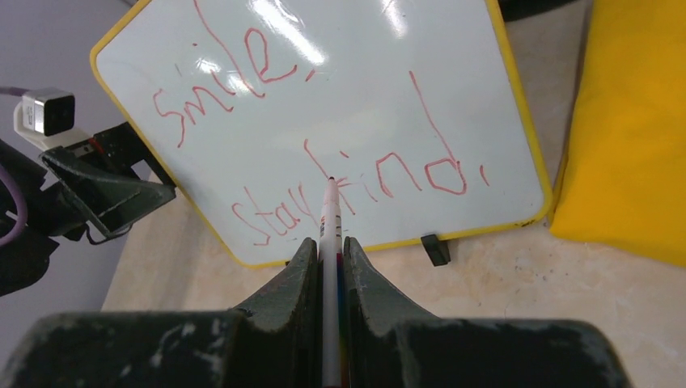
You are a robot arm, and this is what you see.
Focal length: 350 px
how far is the marker at <329, 219> from the spot at pixel <521, 340> in real life
Say it as you would aloud.
=> Thirteen centimetres
Could you tell me how far apart the spot at pixel <149, 183> and the spot at pixel <498, 96> really are? Say it as you would aloud.
=> Thirty-three centimetres
Estimate how far from the lens the marker at <329, 219> is. Say it as you would aloud.
=> Sixteen centimetres
Is the spot at pixel <504, 44> nearer than 35 centimetres to the camera or not? Reply YES or NO.
=> YES
Let me know the depth of the spot at pixel <498, 96>. Say it as you would aloud.
=> Twenty-two centimetres
How much more distant than the spot at pixel <569, 248> is the spot at pixel <279, 192>? Say it as you would aloud.
=> Eight centimetres
How far is the spot at pixel <149, 183> from where the picture was taken? Say it as you would aloud.
=> Thirty-five centimetres
